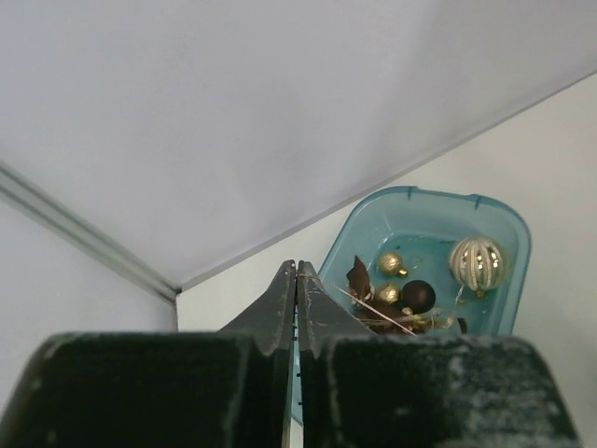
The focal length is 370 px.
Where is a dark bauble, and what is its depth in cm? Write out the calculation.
Pixel: (417, 298)
Endpoints: (401, 296), (435, 296)
Apparent size = 435 - 401 = 34 px
Physical size ~ 4.5 cm
Distance = focal length * physical size / apparent size = 370 * 4.5 / 34 = 49.0 cm
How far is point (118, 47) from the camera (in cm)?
44.0
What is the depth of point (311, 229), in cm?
71.1
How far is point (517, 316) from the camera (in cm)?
47.4
